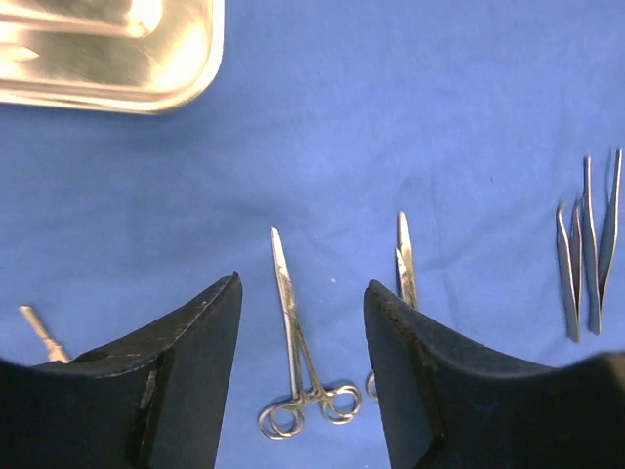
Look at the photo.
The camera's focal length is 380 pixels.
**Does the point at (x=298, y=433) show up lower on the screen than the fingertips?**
Yes.

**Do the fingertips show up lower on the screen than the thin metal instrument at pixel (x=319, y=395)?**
No.

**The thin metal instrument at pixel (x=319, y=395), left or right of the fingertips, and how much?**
12 mm right.

